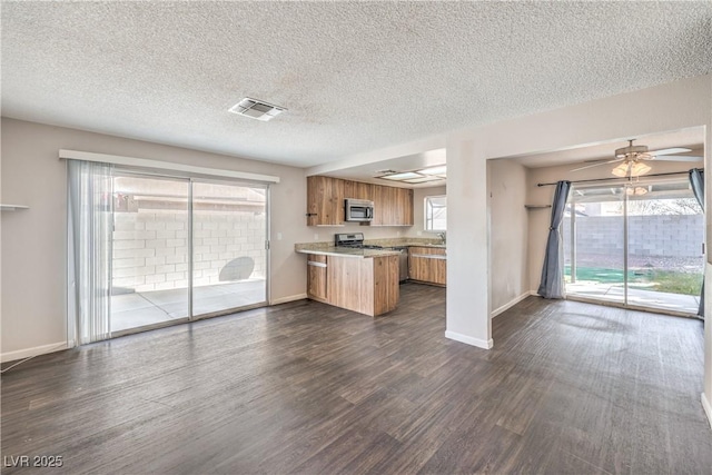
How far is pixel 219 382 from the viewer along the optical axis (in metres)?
2.58

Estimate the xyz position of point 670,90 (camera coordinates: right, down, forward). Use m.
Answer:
(2.40, -1.12, 2.24)

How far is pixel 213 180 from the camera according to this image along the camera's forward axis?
176 inches

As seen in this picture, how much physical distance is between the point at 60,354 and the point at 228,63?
141 inches

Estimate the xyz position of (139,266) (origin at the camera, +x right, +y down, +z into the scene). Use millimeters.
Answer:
(-2873, 384, 3885)

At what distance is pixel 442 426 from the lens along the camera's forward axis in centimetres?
198

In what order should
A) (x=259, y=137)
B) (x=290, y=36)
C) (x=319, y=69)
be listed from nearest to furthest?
(x=290, y=36)
(x=319, y=69)
(x=259, y=137)

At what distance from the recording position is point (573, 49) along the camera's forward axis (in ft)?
6.00

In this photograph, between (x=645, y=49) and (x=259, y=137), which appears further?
(x=259, y=137)

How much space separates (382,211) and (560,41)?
17.1 ft

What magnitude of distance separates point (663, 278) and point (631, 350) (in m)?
2.36

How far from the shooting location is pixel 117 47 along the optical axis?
1.79 metres

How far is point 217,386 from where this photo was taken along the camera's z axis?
2.51 meters

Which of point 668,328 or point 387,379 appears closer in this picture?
point 387,379

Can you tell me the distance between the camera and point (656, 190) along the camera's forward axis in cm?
455

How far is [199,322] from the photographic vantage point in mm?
4281

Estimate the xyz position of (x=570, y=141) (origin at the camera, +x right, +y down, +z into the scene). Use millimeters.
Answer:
(1973, -881, 2695)

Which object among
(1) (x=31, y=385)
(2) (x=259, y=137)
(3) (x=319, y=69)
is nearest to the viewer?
(3) (x=319, y=69)

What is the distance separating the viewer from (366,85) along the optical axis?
230 centimetres

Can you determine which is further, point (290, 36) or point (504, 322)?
point (504, 322)

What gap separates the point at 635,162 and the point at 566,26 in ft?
7.91

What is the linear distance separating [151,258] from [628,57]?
5208 mm

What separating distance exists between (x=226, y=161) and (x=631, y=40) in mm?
4629
